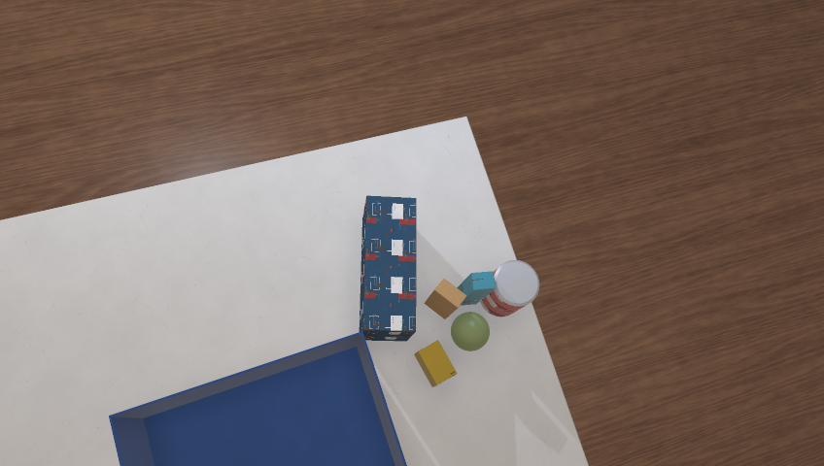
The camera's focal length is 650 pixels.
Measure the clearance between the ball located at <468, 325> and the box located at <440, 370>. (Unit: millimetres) About 25 mm.
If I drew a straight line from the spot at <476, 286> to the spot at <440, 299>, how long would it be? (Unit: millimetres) About 65 mm.
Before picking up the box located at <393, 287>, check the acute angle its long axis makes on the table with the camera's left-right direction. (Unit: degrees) About 90 deg.
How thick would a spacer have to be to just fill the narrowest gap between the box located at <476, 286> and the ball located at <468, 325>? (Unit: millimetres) About 17 mm.
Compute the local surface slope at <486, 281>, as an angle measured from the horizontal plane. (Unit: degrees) About 0 deg.
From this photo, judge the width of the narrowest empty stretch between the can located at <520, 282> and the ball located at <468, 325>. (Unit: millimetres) About 21 mm.
